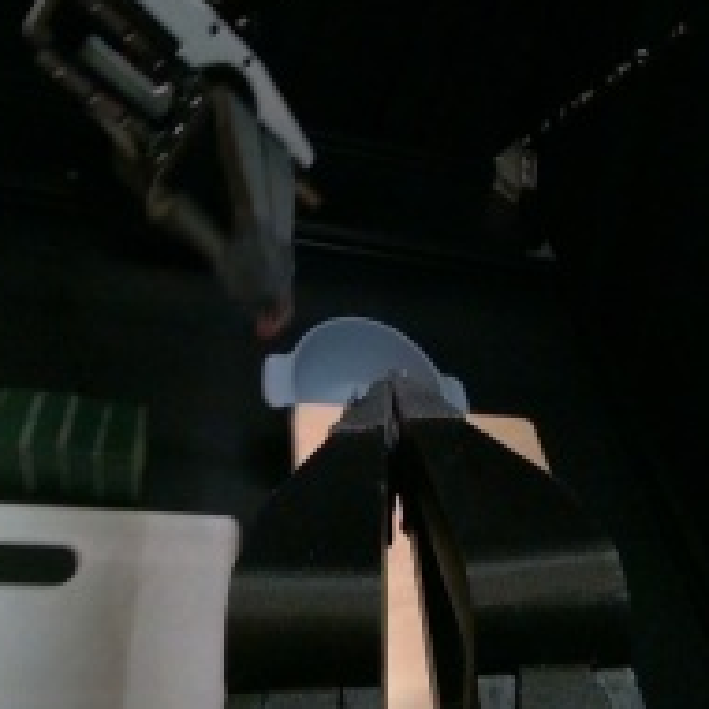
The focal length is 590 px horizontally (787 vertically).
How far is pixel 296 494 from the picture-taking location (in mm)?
91

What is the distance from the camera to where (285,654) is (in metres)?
0.072

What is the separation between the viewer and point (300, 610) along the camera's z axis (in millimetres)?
73

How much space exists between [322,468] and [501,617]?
0.036 meters

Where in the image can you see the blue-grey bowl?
(363,363)

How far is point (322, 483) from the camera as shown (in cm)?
9.3

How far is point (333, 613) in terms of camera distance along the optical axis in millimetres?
72

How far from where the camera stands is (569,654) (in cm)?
7.2

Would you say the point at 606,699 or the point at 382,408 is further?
the point at 382,408

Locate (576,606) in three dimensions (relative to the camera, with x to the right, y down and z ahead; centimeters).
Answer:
(2.7, 2.3, 7.2)

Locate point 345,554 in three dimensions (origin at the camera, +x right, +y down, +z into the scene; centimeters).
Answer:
(-0.1, 2.0, 7.8)

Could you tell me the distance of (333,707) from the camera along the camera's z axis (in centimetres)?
7.2

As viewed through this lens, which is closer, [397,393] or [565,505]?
[565,505]

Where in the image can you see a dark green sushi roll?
[65, 442]

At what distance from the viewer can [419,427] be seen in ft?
0.362
